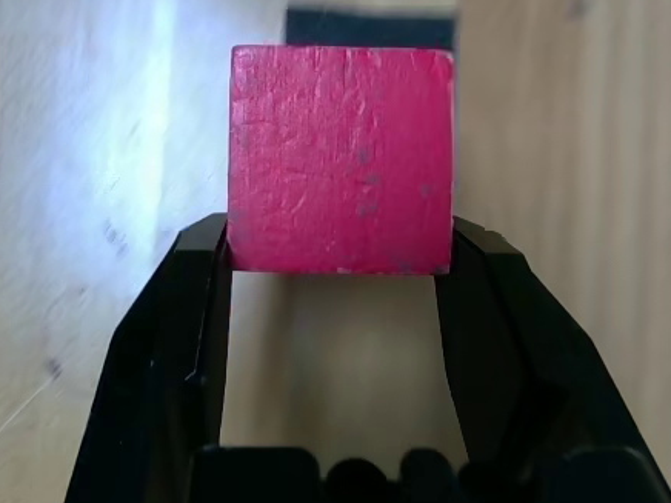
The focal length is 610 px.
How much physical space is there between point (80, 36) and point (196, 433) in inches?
5.13

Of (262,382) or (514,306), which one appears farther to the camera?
(262,382)

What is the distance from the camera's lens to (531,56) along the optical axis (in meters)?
0.173

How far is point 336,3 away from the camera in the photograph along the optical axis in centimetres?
16.9

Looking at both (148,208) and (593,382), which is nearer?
(593,382)

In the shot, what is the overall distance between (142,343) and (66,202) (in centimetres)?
9.6

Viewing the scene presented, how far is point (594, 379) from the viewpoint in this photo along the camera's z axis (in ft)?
0.283

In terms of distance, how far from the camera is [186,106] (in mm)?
166

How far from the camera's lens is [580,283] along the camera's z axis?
0.173 m

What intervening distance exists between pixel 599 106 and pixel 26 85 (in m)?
0.162

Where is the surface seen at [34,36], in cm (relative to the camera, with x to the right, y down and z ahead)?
(-8.6, -6.2, 16.3)

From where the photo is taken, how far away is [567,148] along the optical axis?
0.568 ft

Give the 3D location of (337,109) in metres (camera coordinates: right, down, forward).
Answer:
(0.000, -0.025, 0.108)

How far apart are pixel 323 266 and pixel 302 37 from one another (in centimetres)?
8.8

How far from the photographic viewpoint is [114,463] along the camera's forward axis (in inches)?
2.69

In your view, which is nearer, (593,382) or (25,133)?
(593,382)

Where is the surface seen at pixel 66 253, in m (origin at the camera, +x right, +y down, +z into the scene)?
(-0.074, 0.001, 0.162)

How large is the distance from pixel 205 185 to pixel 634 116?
121 millimetres

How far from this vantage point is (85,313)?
162mm

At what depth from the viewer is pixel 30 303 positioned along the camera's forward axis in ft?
0.529

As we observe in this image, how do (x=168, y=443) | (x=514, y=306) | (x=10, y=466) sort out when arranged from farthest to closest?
(x=10, y=466) → (x=514, y=306) → (x=168, y=443)

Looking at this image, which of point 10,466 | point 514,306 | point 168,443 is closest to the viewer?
point 168,443

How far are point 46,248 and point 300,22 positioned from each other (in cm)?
9.5
